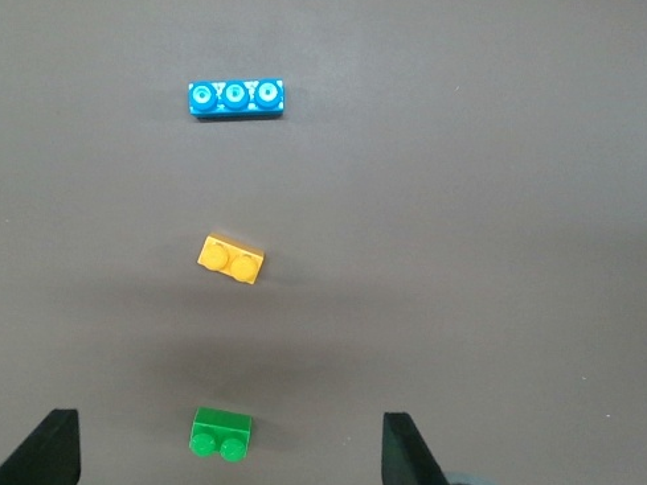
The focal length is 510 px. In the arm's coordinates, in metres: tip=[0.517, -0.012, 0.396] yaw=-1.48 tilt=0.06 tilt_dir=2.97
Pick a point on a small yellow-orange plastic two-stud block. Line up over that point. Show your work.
Small yellow-orange plastic two-stud block: pixel (225, 255)
Where the gripper would land: (262, 231)
Offset right in the picture ≈ -0.037 m
Offset up in the picture ≈ -0.017 m
Picture right, in the arm's axes = (cos(yaw), sin(yaw)) = (cos(-1.48), sin(-1.48)) = (0.091, -0.996)
Picture up, in the arm's axes = (-sin(yaw), cos(yaw)) = (0.996, 0.091)
Move = offset right · picture right + offset up · picture up = -0.037 · (0.091, -0.996) + (-0.017) · (0.996, 0.091) = (-0.020, 0.035) m
Goal = tip + move = (0.517, -0.012) + (-0.020, 0.035) = (0.497, 0.023) m
Distance to move = √((-0.020)² + 0.035²) = 0.040 m
Lined up before moving (within 0.02 m)? 0.040 ≥ 0.02, so no
